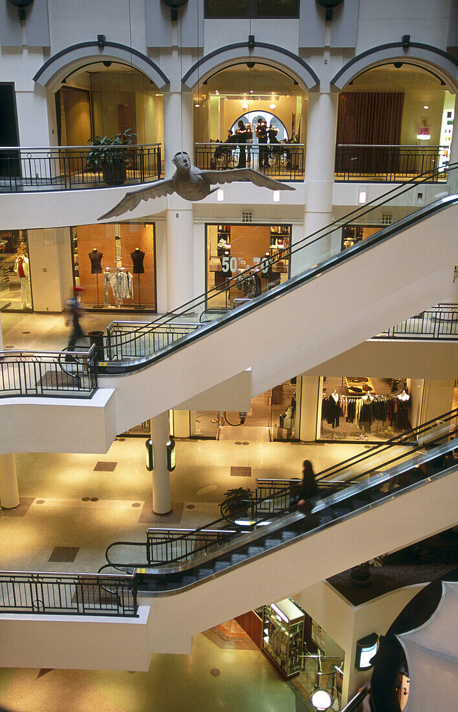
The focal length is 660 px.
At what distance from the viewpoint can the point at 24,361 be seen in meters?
10.1

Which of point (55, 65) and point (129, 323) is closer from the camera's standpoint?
point (129, 323)

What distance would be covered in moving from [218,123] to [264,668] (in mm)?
14089

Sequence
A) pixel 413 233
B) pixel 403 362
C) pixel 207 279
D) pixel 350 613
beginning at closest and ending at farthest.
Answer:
pixel 413 233 → pixel 350 613 → pixel 403 362 → pixel 207 279

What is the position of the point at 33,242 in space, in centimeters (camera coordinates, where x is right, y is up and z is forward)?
(-493, 286, 1664)

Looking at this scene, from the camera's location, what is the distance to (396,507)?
924 centimetres

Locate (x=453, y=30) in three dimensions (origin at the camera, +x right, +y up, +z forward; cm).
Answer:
(451, 654, 1330)

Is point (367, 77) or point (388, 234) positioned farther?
point (367, 77)

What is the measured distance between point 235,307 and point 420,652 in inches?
208

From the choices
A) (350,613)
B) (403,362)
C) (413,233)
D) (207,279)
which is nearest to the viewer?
(413,233)

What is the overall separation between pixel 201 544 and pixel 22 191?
6717 mm

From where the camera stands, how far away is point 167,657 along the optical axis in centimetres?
1277

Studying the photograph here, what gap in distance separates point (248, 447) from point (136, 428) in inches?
116

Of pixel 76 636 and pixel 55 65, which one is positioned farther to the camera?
pixel 55 65

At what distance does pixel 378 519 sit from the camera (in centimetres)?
934

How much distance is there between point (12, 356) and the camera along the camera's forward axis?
1038cm

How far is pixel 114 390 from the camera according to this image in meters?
10.3

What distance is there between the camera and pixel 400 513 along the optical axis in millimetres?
9266

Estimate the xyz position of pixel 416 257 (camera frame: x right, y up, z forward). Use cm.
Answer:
(253, 133, 895)

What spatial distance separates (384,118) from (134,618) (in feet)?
47.0

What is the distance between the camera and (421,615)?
876 cm

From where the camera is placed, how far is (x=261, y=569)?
984 cm

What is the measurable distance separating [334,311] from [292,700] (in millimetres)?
7265
